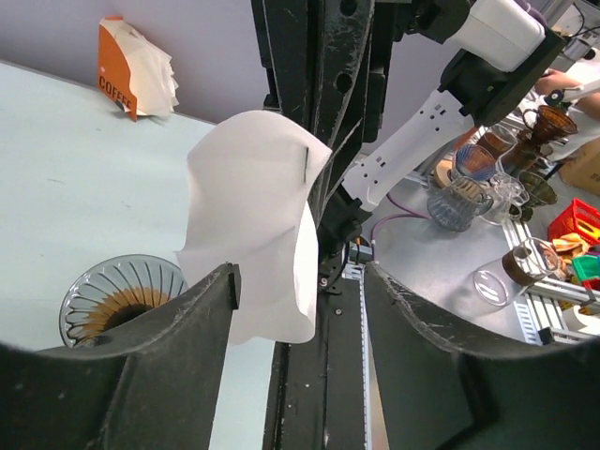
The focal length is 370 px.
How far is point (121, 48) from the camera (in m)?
0.663
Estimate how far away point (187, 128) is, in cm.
75.5
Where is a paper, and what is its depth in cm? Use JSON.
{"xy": [136, 79], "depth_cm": 68.8}
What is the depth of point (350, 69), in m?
0.176
